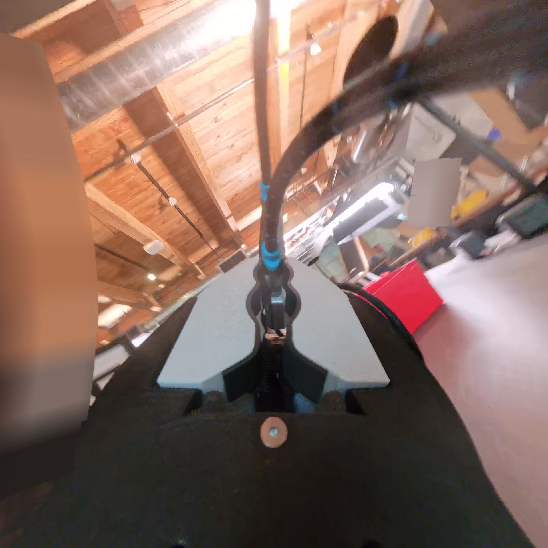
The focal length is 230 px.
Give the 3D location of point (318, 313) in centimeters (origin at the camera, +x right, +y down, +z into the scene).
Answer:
(1.7, 1.5, 8.7)

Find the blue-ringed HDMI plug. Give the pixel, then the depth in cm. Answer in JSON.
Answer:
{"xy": [270, 258], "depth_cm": 11.8}

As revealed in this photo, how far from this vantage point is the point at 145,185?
3.02 metres

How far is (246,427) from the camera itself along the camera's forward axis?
50 millimetres

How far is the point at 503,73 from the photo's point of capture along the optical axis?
40 millimetres

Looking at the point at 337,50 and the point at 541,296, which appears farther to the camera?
the point at 337,50

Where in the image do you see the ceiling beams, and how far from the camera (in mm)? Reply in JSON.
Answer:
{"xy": [189, 153], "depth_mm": 2756}

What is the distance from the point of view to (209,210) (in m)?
4.27

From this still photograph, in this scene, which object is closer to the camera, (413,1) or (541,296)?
(541,296)

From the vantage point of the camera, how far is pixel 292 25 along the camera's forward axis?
8.353 ft

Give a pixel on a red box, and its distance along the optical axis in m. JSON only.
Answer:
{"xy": [406, 296], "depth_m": 0.451}

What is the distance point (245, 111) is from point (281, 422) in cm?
371.6

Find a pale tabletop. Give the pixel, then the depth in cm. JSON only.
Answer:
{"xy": [489, 326], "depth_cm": 29.4}

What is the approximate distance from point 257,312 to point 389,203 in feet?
2.75

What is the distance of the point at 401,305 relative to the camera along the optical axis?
17.49 inches

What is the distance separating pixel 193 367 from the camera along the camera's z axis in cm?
6.7

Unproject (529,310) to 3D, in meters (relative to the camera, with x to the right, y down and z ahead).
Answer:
(0.297, 0.042, 0.267)

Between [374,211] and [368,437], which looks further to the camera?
[374,211]

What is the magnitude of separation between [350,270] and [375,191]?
0.61m

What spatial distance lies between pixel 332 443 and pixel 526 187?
1797mm

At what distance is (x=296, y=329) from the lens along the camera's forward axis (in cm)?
8.0
